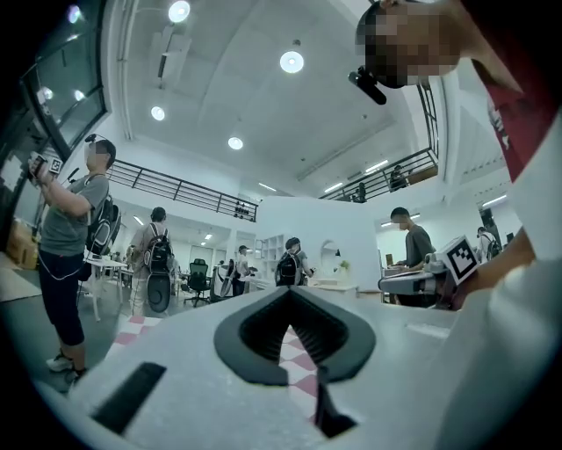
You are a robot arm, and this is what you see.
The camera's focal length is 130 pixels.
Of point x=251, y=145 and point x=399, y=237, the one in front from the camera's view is point x=399, y=237.
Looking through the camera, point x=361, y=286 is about 1.8 metres away.
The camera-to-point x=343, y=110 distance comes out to 3.7 metres.
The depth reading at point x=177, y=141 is 3.8 metres.
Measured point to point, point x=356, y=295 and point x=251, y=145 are 6.2 metres apart.
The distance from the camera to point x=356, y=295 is 1.7 metres.
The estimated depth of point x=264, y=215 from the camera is 4.7 metres.
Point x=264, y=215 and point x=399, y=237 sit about 4.7 metres from each other.
